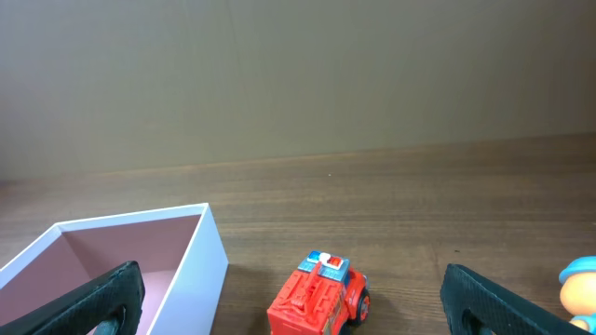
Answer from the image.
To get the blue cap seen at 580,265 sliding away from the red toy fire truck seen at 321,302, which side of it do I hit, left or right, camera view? Left
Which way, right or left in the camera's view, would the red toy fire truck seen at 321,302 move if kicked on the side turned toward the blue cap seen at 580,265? Left
